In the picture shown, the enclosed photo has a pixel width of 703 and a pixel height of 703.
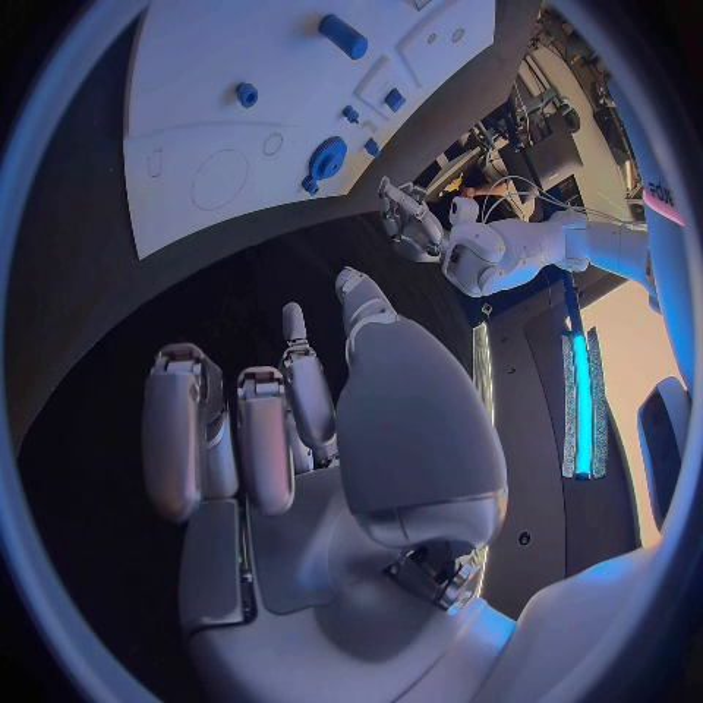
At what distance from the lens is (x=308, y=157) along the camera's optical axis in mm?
207

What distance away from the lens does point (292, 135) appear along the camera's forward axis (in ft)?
0.52

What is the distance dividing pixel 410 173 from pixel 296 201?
1.558 feet

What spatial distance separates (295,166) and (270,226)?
0.363ft

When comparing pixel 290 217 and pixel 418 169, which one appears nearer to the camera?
pixel 290 217

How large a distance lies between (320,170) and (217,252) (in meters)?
0.17

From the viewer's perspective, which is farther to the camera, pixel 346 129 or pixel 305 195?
pixel 305 195

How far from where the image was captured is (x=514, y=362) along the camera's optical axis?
5.277 feet

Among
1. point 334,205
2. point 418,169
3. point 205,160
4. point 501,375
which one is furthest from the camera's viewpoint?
point 501,375

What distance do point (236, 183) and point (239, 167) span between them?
0.02m

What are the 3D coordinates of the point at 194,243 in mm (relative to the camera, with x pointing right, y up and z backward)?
(-182, 103, -181)

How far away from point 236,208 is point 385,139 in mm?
279

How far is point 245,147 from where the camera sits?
0.433 ft

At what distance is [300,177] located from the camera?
0.24 metres

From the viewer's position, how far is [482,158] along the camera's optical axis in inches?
39.39

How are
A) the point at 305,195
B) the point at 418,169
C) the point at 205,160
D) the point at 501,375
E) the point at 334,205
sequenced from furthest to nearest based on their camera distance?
1. the point at 501,375
2. the point at 418,169
3. the point at 334,205
4. the point at 305,195
5. the point at 205,160

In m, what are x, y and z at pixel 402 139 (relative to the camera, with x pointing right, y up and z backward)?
(0.115, 0.348, -0.307)

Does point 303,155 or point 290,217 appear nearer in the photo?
point 303,155

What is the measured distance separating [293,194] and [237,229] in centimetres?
9.4

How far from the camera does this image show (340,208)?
1.460ft

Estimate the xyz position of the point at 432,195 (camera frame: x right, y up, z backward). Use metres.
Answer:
(0.775, 1.112, -1.454)

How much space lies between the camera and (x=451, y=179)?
129.4 cm

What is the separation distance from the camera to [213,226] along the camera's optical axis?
7.35 inches
